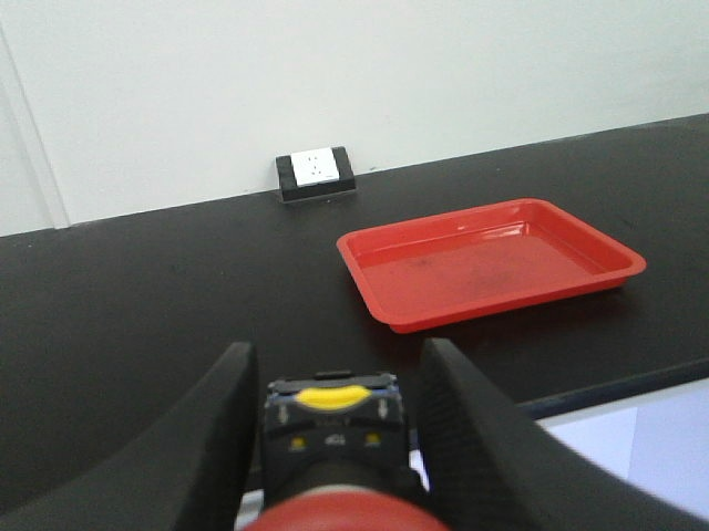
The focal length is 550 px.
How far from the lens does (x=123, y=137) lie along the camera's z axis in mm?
1060

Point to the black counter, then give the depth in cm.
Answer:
(133, 321), 72.0 cm

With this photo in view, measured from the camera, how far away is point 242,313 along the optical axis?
70.6cm

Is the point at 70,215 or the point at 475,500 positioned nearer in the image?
the point at 475,500

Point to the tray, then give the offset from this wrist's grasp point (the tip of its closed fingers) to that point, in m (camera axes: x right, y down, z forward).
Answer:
(479,279), offset (0.176, 0.019, 0.587)

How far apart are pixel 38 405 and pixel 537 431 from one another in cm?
62.9

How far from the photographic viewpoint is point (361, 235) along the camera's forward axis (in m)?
0.813

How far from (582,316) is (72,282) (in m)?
0.725

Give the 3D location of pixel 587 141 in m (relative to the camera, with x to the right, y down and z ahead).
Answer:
(0.532, -0.218, 1.199)

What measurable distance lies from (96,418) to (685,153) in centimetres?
109.1

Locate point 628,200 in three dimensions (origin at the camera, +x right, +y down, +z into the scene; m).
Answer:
(0.457, -0.065, 0.882)

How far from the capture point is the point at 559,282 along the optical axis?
0.680 metres

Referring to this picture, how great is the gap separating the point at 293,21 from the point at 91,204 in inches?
21.03

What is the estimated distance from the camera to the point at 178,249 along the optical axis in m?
0.921

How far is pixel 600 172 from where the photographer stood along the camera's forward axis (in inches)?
39.97

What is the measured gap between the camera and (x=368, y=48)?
1.079m

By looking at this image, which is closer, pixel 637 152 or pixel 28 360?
pixel 28 360

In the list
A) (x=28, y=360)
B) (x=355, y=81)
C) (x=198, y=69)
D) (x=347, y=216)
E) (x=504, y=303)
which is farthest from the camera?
(x=355, y=81)

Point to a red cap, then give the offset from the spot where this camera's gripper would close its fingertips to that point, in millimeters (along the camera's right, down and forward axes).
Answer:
(334, 512), offset (-2, 12, -34)

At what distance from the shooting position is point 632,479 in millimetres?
466
